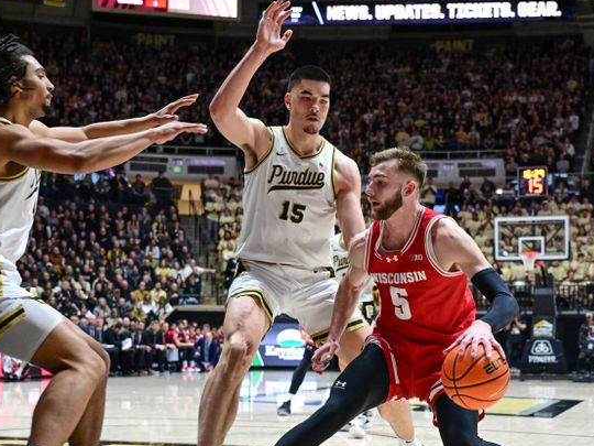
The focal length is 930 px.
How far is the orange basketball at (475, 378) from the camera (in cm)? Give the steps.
Endpoints: (440, 378), (510, 378)
Physical size ≈ 31.3 cm
Apparent size = 510 - 440 = 70 px
Depth = focal length * physical size / apparent size = 930 * 31.3 / 70 = 415.8 cm
